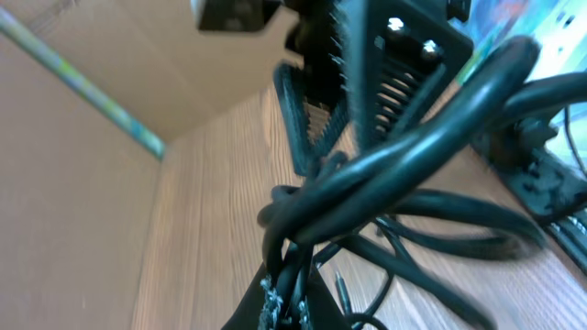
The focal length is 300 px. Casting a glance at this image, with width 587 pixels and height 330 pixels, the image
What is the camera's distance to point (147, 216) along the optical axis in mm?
796

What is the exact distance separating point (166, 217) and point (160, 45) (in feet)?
1.46

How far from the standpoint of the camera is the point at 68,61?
76.0 cm

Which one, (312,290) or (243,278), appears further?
(243,278)

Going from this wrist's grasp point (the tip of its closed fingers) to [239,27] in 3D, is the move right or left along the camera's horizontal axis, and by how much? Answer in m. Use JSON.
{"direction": "left", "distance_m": 0.031}

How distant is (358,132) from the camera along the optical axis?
5.24 inches

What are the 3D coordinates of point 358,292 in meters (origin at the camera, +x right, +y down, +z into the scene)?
(0.096, 0.193, 0.449)

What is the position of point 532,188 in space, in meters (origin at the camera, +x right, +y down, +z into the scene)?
(0.316, 0.030, 0.392)

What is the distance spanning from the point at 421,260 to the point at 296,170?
334 mm

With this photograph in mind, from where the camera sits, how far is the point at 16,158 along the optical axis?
1.826ft

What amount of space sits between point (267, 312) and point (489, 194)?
1.593 ft

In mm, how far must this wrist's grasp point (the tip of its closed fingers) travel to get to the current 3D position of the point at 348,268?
414

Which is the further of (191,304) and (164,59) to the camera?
(164,59)

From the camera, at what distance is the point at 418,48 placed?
13.6cm

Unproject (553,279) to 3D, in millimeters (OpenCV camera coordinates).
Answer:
(313, 138, 357)

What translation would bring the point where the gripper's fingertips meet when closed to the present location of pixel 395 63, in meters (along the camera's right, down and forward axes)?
(0.048, -0.081, 0.043)

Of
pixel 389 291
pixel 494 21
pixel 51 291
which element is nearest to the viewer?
pixel 389 291

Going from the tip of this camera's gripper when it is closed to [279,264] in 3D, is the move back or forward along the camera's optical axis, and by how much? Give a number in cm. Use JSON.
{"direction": "back", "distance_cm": 1.9}

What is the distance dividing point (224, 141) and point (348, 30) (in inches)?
29.64

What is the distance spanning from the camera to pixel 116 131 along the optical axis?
83.2cm

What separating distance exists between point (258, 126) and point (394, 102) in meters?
0.69

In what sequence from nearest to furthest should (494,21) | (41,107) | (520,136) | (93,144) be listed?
(520,136)
(41,107)
(93,144)
(494,21)

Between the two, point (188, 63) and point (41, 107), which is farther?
point (188, 63)

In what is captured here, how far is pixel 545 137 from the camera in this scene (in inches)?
13.03

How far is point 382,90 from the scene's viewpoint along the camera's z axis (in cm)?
13.7

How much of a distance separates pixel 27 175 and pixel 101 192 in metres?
0.15

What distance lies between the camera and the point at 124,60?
30.64 inches
